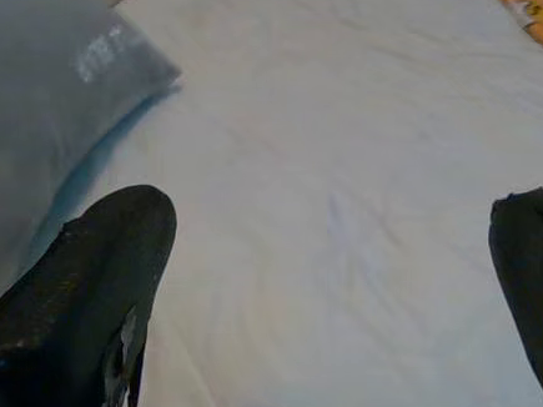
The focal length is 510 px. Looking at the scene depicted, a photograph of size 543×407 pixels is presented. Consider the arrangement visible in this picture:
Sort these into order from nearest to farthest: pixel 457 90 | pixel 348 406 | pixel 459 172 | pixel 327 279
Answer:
pixel 348 406 → pixel 327 279 → pixel 459 172 → pixel 457 90

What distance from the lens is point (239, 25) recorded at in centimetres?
80.8

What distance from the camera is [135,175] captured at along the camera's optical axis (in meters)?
0.491

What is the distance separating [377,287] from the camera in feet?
1.302

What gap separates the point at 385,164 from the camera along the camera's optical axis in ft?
1.715

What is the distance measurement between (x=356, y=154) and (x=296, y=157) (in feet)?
0.211

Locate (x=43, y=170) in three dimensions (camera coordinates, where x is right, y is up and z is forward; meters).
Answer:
(-0.172, 0.025, 0.394)

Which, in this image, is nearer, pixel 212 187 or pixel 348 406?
pixel 348 406

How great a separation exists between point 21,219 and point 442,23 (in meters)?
0.728

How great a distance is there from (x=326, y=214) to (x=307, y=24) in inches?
18.54

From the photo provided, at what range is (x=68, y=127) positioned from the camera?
0.425m

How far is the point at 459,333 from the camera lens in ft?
1.195

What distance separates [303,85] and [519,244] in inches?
23.12

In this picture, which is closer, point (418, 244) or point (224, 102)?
point (418, 244)

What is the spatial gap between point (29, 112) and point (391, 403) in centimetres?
32.6

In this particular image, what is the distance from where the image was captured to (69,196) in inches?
18.21

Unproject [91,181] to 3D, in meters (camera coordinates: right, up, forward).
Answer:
(-0.165, 0.020, 0.480)

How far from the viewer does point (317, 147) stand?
54.2cm

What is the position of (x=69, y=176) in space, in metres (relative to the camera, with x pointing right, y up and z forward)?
(-0.187, 0.025, 0.484)

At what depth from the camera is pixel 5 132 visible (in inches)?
14.33

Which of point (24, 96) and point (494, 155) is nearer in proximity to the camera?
point (24, 96)

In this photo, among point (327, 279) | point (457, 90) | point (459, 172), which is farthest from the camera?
point (457, 90)

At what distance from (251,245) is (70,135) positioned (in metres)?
0.174
